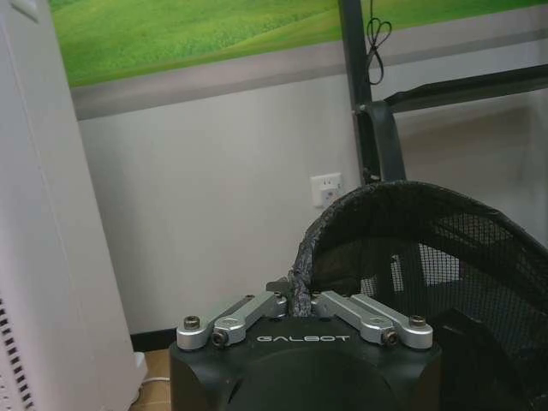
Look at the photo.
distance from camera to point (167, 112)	89 cm
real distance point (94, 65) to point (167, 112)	22 cm
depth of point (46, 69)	59 cm
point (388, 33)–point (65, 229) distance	86 cm
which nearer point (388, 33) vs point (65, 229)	point (65, 229)
